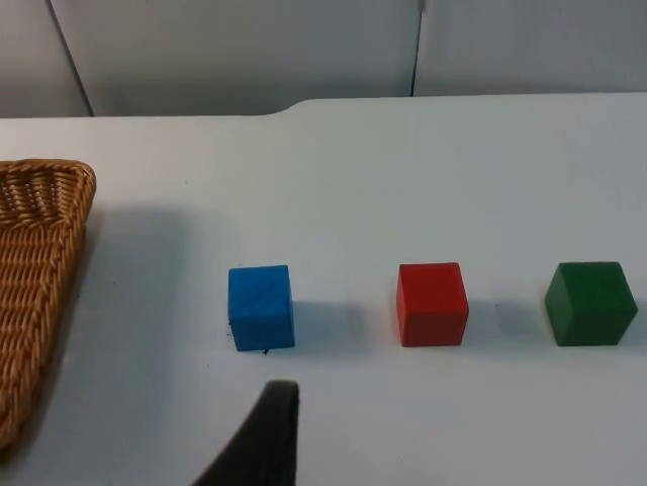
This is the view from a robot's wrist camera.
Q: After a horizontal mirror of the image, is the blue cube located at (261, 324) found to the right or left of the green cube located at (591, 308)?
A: right
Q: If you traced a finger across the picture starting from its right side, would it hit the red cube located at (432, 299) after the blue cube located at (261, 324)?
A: no
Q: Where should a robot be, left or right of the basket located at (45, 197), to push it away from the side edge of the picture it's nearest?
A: left
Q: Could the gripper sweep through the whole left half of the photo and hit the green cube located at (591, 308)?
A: no
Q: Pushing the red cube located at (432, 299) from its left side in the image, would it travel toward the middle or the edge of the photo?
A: the edge
